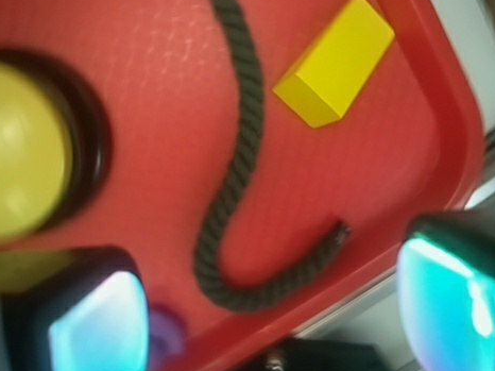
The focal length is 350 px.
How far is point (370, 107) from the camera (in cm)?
20.3
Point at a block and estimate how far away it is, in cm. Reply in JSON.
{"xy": [321, 86], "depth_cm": 17.9}
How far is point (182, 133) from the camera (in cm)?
19.0
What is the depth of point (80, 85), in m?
0.18
